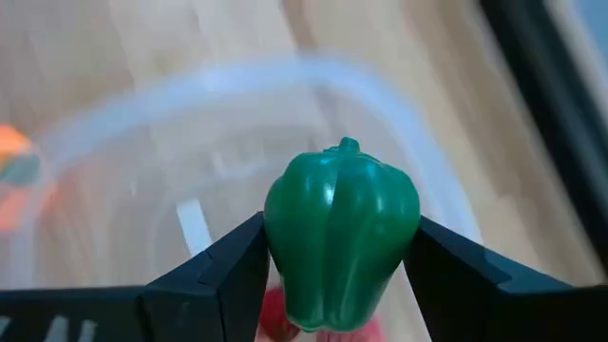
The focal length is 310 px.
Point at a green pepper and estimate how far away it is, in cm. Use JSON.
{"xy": [343, 204], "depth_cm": 7.9}
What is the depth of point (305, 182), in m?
0.08
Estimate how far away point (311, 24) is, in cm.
16.0
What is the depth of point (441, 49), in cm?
15.7
